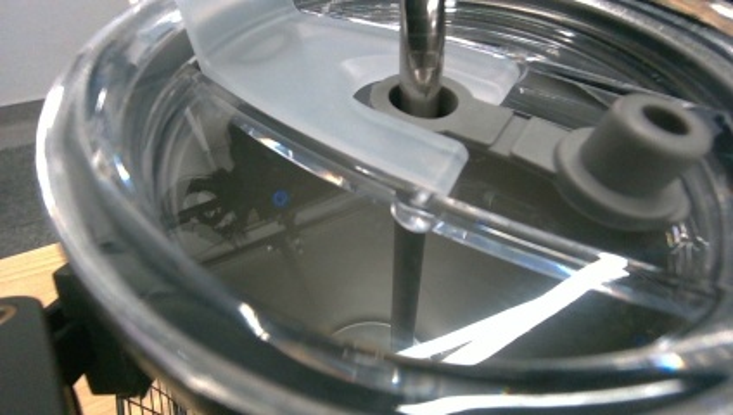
distance from camera to the spot at pixel column 23, row 215:
110 cm
nearest pick (the spot at pixel column 28, row 236, the spot at pixel column 57, row 31):
the spot at pixel column 28, row 236
camera depth of the spot at pixel column 26, row 63:
125 cm
